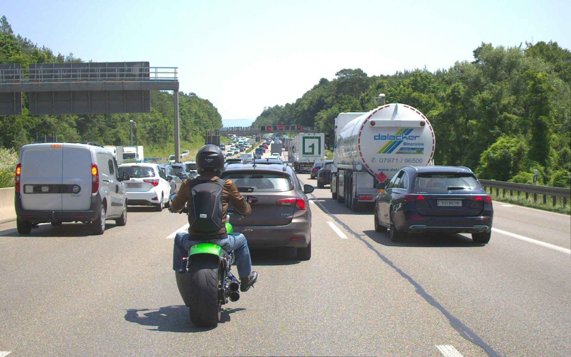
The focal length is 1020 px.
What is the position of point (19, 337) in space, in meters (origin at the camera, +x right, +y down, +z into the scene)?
(-2.30, 1.40, 8.86)

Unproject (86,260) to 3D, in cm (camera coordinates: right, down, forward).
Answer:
(-299, 130, 1551)

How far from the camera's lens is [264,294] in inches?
455

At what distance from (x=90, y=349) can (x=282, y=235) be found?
6791 mm

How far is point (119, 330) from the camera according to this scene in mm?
9046

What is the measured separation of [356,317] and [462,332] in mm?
1110

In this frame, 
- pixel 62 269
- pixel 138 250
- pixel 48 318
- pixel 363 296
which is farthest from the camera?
pixel 138 250

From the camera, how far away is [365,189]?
100ft

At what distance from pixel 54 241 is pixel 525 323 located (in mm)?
11535

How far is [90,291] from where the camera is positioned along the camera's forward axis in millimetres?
11754

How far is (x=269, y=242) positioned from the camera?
14667mm

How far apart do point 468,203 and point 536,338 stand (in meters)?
9.61

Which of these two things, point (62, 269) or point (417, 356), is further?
point (62, 269)

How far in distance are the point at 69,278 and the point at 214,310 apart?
15.7 ft

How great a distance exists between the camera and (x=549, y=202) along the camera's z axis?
37.8m

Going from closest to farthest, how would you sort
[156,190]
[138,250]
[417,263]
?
1. [417,263]
2. [138,250]
3. [156,190]

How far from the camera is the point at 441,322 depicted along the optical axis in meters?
9.78

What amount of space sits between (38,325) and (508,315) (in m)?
4.58

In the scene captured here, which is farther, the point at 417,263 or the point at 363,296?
the point at 417,263

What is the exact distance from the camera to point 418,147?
3064 cm

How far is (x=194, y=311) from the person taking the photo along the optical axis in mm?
8950

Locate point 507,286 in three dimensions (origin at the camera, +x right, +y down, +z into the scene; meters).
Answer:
(2.81, 1.39, 12.79)

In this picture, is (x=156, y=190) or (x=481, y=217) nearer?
(x=481, y=217)
